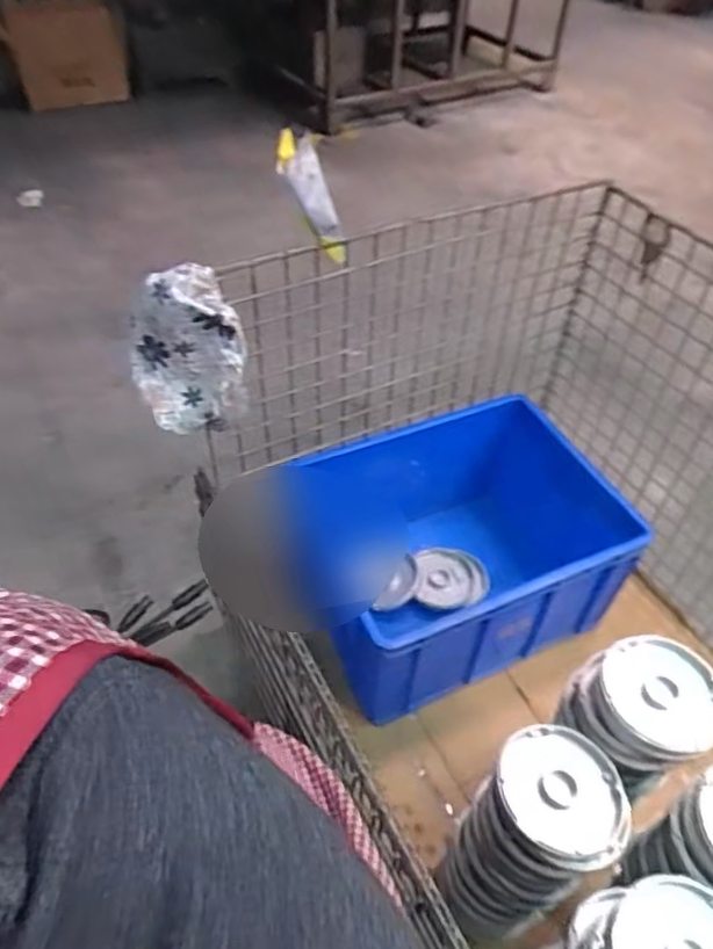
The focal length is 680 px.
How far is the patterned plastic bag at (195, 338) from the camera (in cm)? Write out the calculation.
Endpoints: (187, 263), (187, 435)
True size ≈ 24.5 cm
Size in the image = 435 − 263 = 172 px
Distance from the camera = focal length × true size / size in the image = 680 × 24.5 / 172 = 96.9 cm
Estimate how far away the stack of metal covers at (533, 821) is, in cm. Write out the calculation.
Endpoints: (440, 892), (613, 764)
True size ≈ 28.3 cm
Size in the image = √((613 − 440)² + (892 − 764)²) = 215 px
Distance from the camera = focal length × true size / size in the image = 680 × 28.3 / 215 = 89.5 cm
